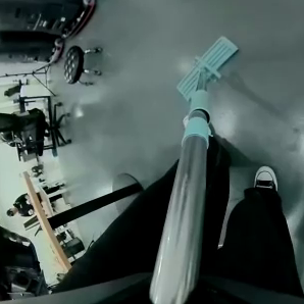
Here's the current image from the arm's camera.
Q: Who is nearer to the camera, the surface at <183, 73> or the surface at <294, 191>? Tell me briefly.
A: The surface at <294, 191>, by the look of it.
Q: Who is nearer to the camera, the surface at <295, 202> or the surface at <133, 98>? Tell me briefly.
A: The surface at <295, 202>, by the look of it.
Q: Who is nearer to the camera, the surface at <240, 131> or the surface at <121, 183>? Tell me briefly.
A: The surface at <240, 131>, by the look of it.
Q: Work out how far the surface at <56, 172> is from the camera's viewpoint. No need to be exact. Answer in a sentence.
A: The surface at <56, 172> sits about 3.46 metres away.
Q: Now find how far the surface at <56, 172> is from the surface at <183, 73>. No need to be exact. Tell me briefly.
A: About 3.68 metres apart.
